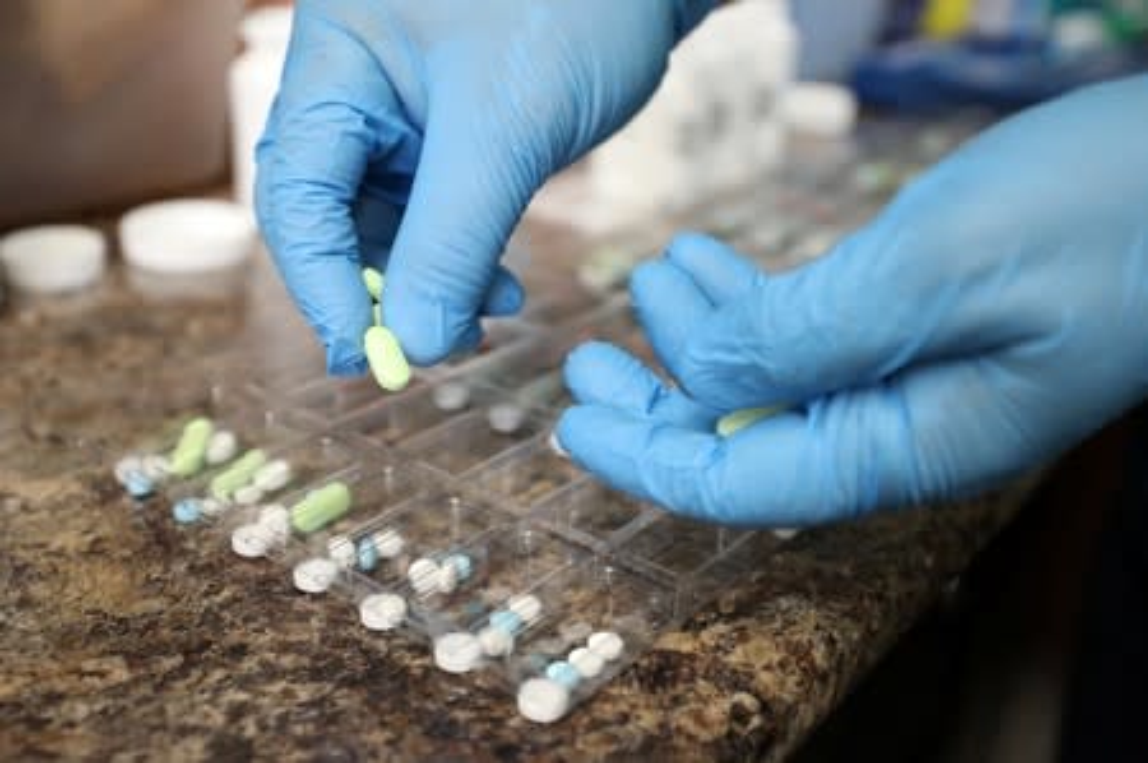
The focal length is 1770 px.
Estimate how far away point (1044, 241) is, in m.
0.362
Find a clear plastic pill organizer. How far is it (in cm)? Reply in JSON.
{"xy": [468, 478], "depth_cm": 45.3}
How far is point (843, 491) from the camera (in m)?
0.385
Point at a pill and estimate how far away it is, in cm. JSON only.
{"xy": [743, 419], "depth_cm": 41.5}
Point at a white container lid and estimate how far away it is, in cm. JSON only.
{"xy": [187, 236], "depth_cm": 60.1}
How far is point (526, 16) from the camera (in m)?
0.443
